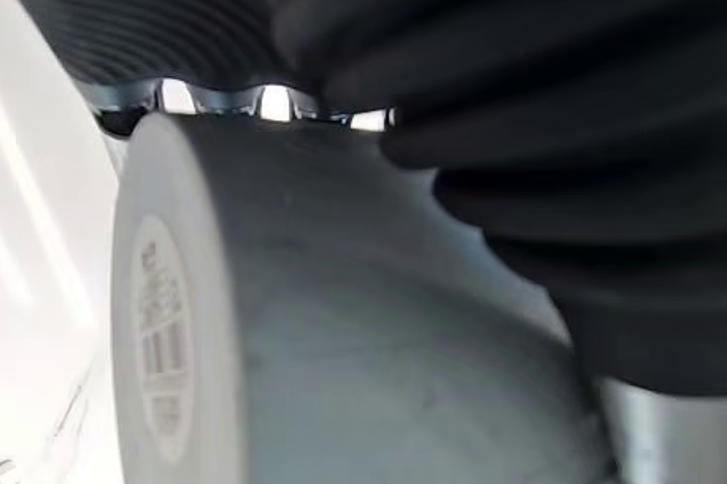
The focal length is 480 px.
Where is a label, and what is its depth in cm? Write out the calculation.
Pixel: (164, 348)
Edges: (156, 217), (170, 463)
Size in pixels = √((170 - 156)² + (463 - 217)²) = 246 px
True size ≈ 4.3 cm
Depth = focal length · true size / size in pixels = 480 · 4.3 / 246 = 8.4 cm
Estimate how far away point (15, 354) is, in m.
0.61
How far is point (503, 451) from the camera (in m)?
0.07
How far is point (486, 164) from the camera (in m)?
0.06
